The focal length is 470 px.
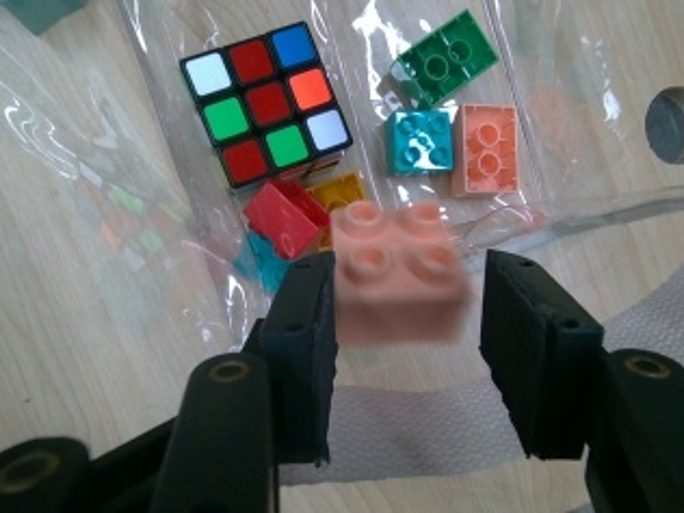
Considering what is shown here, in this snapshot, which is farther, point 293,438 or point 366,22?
point 366,22

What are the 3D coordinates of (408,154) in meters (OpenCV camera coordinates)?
(0.035, -0.053, 0.244)

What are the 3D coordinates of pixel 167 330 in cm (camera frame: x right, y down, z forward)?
(-9.0, 3.8, 25.1)

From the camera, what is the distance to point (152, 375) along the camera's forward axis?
25.0 cm

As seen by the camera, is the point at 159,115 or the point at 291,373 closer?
the point at 291,373

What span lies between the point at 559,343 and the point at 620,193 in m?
0.268

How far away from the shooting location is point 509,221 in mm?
275

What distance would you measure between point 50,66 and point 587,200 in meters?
0.304

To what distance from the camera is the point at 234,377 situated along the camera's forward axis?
6.6 centimetres

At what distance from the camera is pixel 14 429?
9.51 inches

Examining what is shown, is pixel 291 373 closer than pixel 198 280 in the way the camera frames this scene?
Yes

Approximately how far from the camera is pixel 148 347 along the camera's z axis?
0.250m

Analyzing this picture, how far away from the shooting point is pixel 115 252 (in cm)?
24.5

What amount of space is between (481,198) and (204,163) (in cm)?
15.6

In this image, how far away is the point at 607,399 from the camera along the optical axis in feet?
0.206

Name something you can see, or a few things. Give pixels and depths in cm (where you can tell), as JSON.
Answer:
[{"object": "puzzle cube", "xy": [267, 100], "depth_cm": 19.7}, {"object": "pink brick", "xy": [397, 278]}, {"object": "green brick", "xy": [444, 59], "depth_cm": 24.2}]

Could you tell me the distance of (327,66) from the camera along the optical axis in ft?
0.842

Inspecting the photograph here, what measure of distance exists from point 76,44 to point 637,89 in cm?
32.1
